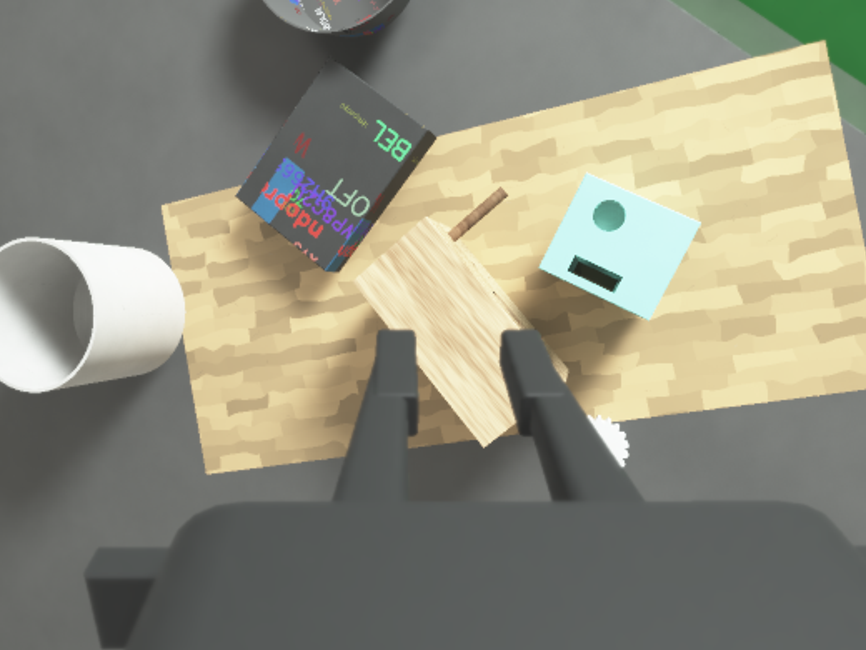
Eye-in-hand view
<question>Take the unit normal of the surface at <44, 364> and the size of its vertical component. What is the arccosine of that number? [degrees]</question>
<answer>90 deg</answer>
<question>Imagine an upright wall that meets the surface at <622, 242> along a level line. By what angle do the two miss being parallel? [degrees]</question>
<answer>90 deg</answer>
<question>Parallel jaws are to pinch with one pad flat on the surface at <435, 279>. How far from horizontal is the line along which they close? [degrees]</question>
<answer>90 deg</answer>
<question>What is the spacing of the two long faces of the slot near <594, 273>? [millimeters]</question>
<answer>10 millimeters</answer>
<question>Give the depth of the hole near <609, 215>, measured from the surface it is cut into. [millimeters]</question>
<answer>11 millimeters</answer>
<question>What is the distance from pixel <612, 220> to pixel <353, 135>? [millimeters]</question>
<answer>181 millimeters</answer>
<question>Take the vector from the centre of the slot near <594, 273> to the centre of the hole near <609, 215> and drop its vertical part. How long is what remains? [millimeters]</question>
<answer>32 millimeters</answer>
